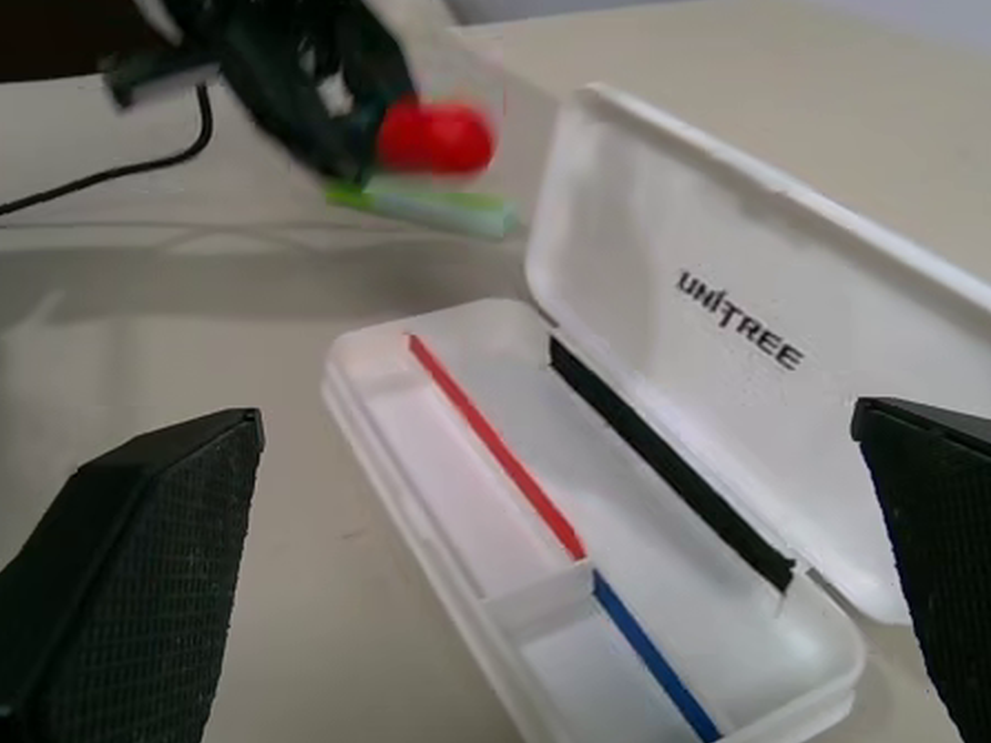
Prompt: Estimate the red marker located at (426,138)'s real width, not how big it looks in the image. Reply in plain English.
Response: Around 0.6 inches, I'd say.

Prompt: I'm wondering how far the green highlighter located at (422,202) is from the red marker located at (426,138). Reply in plain English.
Response: The distance is about 9.5 inches.

